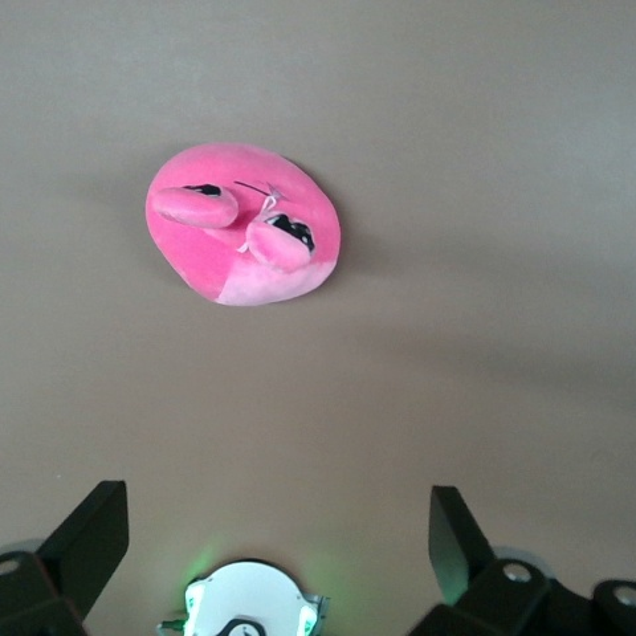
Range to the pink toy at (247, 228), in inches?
15.6 in
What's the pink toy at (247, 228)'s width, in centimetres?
17.4 cm
